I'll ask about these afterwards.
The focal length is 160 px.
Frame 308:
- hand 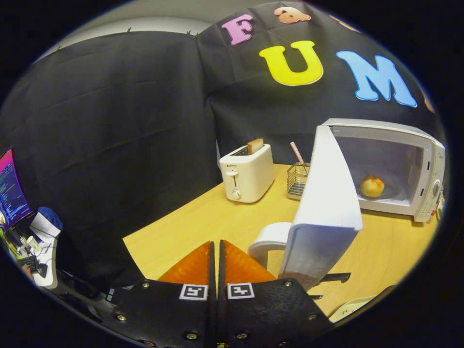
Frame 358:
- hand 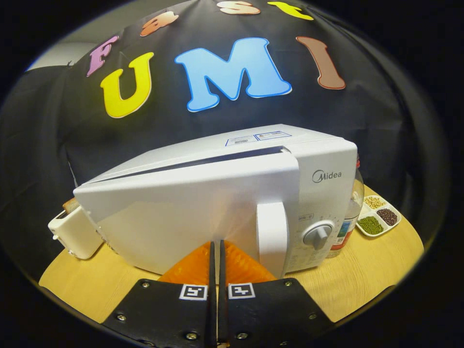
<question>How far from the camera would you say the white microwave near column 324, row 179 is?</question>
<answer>11.3 cm</answer>
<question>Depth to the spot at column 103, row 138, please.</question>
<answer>50.9 cm</answer>
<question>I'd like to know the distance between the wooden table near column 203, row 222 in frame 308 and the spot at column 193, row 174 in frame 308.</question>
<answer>49.2 cm</answer>
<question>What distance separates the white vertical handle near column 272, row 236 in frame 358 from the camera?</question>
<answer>9.4 cm</answer>
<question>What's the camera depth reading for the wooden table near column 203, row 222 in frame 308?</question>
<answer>44.1 cm</answer>
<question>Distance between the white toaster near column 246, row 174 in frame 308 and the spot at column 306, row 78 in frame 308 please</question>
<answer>57.8 cm</answer>
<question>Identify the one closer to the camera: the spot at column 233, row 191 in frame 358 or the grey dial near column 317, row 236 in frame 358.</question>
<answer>the spot at column 233, row 191 in frame 358</answer>
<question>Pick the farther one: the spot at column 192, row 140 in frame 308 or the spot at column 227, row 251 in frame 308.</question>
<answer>the spot at column 192, row 140 in frame 308</answer>
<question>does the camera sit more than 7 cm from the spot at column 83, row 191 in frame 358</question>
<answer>yes</answer>
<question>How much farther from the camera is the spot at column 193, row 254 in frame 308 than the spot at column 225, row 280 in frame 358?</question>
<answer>3.3 cm</answer>
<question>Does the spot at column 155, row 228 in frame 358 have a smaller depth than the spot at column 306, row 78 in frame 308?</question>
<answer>yes</answer>
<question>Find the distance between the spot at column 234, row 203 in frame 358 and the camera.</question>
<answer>11.3 cm</answer>
